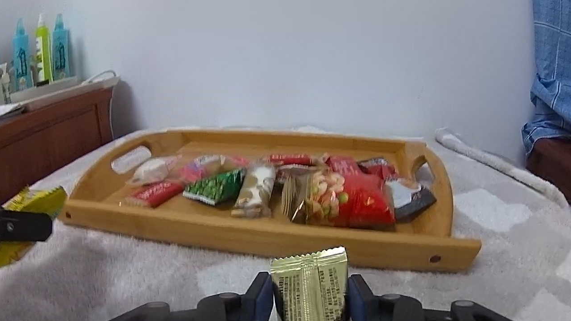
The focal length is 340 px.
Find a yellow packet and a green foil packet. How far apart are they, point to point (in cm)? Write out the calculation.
Yellow packet: pixel (49, 202), depth ≈ 16.7 cm
Green foil packet: pixel (213, 190), depth ≈ 28.3 cm
Gap in the image plane ≈ 8.5 cm
Depth gap = 28.3 - 16.7 = 11.6 cm
Total distance = √(gap in the image plane² + depth gap²) = √(8.5² + 11.6²) = 14.4 cm
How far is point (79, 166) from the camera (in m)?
0.462
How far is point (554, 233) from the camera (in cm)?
27.2
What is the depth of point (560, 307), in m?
0.186
